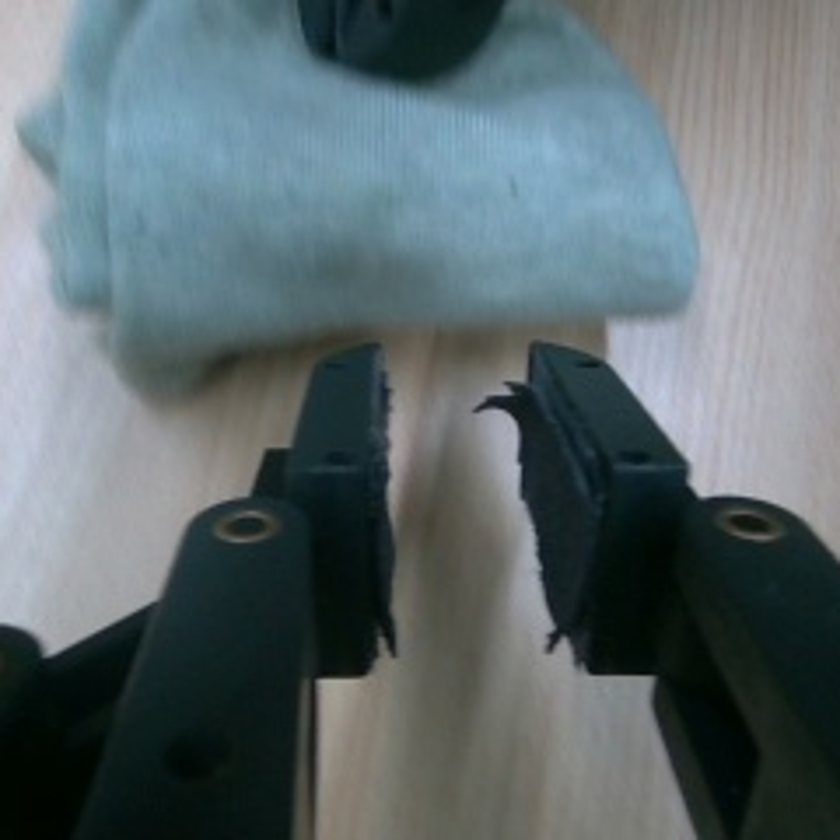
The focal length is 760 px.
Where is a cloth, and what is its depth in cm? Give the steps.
Position in the image: (302, 201)
Endpoints: (58, 205), (652, 111)
Apparent span = √((652 − 58)² + (205 − 111)²) = 601 px
True span ≈ 8.9 cm
Depth = focal length × true span / apparent span = 760 × 8.9 / 601 = 11.3 cm
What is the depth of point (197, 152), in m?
0.102
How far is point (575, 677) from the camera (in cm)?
11.5
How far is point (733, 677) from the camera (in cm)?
6.0
